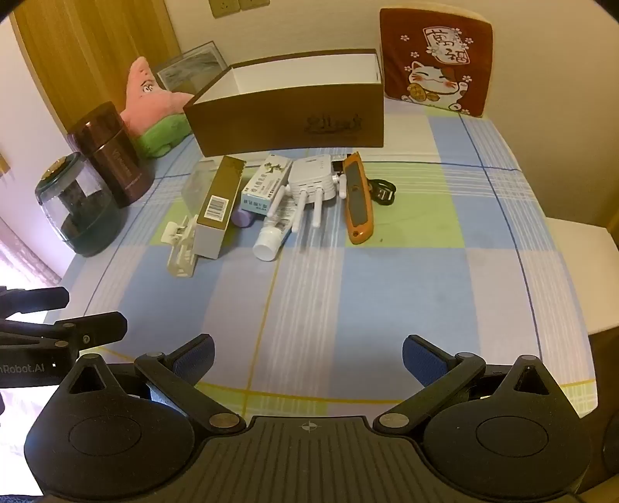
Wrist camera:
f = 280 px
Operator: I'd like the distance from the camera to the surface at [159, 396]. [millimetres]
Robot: 67 mm
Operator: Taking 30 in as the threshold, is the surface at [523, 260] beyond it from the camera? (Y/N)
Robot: N
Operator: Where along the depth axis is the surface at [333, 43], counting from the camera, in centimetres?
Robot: 61.9 cm
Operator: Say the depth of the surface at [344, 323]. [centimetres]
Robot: 28.3 cm
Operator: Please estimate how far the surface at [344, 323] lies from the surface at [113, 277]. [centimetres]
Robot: 35.0 cm
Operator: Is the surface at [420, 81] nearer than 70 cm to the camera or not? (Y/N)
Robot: Y
